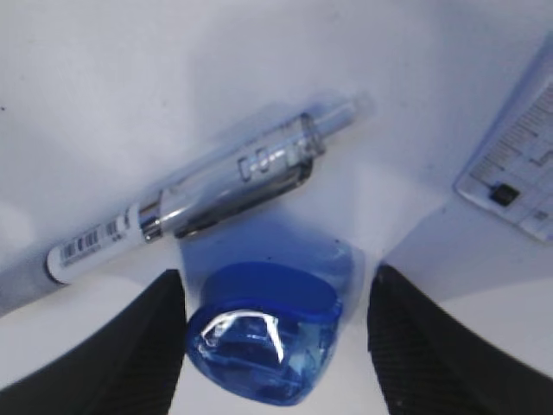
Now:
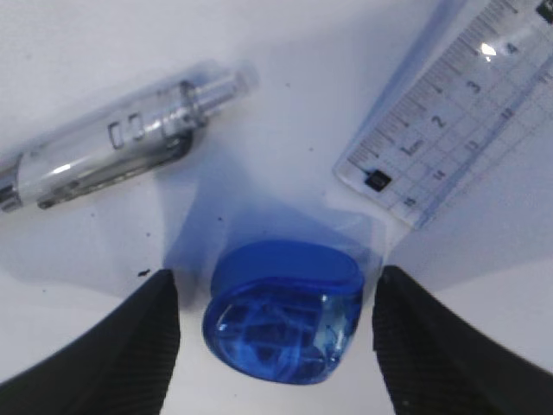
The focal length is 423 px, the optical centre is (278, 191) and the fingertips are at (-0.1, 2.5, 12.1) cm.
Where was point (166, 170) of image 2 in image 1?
[290, 195]
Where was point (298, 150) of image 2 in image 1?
[414, 169]
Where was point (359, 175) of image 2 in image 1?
[483, 190]
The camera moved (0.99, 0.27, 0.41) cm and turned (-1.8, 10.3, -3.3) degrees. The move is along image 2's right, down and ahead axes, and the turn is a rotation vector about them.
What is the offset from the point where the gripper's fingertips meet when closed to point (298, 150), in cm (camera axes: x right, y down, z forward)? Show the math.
In image 1: (414, 169)
Lens distortion: small
With the camera's turn undone = (414, 169) rotated by (1.8, -10.3, 3.3) degrees = (335, 162)
Shift in x = 335 − 298 = 37 px
Pixels from centre = 335 − 278 = 57 px
Depth = (focal length × move right − pixels from centre × move ahead) / shift = (423 × 0.99 − 57 × 0.41) / 37 = (418.77 − 23.37) / 37 = 395.4 / 37 = 10.7 cm
Right of the camera = (x − centre x) × depth / focal length = (298 − 278) × 10.7 / 423 = 0.5 cm
Down from the camera = (y − centre y) × depth / focal length = (150 − 191) × 10.7 / 423 = -1.0 cm
Offset = (right, down, depth) − fingertips = (0.5, -1.0, 10.7) − (-0.1, 2.5, 12.1) = (0.6, -3.5, -1.4) cm
Between the fingers? no
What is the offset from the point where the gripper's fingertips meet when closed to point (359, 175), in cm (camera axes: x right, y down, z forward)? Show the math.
In image 1: (483, 190)
Lens distortion: small
With the camera's turn undone = (483, 190) rotated by (1.8, -10.3, 3.3) degrees = (396, 186)
Shift in x = 396 − 359 = 37 px
Pixels from centre = 396 − 278 = 118 px
Depth = (focal length × move right − pixels from centre × move ahead) / shift = (423 × 0.99 − 118 × 0.41) / 37 = (418.77 − 48.38) / 37 = 370.39 / 37 = 10.0 cm
Right of the camera = (x − centre x) × depth / focal length = (359 − 278) × 10.0 / 423 = 1.9 cm
Down from the camera = (y − centre y) × depth / focal length = (175 − 191) × 10.0 / 423 = -0.4 cm
Offset = (right, down, depth) − fingertips = (1.9, -0.4, 10.0) − (-0.1, 2.5, 12.1) = (2.0, -2.9, -2.1) cm
Between the fingers? no
